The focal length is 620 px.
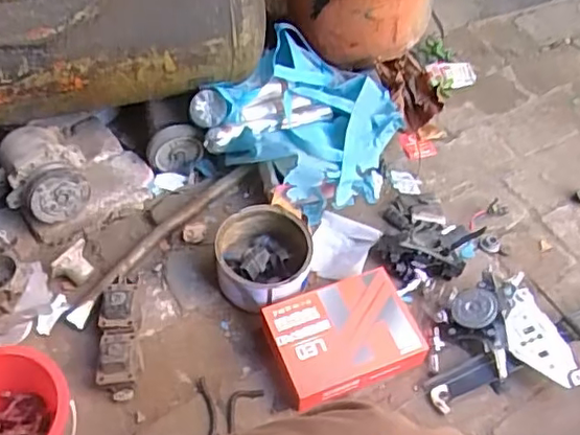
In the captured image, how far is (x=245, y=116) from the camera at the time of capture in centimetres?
115.7

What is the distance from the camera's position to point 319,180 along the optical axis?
1080mm

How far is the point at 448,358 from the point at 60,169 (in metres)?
0.674

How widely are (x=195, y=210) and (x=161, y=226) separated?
0.067m

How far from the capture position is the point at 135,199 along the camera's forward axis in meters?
1.106

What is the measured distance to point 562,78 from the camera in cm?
138.1

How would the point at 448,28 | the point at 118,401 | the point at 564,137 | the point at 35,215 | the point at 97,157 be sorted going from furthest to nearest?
1. the point at 448,28
2. the point at 564,137
3. the point at 97,157
4. the point at 35,215
5. the point at 118,401

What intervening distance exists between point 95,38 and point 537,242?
2.666ft

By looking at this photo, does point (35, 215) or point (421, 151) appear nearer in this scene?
point (35, 215)

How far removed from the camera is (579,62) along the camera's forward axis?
1.421 m

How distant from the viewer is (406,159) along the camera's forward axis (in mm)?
1212

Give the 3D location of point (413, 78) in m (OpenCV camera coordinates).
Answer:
(0.250, -0.281, 1.249)

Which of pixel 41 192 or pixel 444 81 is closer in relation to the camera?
pixel 41 192

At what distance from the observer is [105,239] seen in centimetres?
106.0

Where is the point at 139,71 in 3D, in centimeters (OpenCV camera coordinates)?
(-24.5, -23.7, 99.5)

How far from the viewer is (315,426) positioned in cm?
45.9

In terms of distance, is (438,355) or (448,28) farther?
(448,28)

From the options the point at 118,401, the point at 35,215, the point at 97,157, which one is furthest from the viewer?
the point at 97,157

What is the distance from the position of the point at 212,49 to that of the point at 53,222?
15.33 inches

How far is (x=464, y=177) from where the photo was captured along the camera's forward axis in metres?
1.183

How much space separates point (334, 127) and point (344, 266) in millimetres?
308

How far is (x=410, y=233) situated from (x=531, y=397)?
0.315 meters

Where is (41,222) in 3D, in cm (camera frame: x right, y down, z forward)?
(-41.3, 0.8, 102.1)
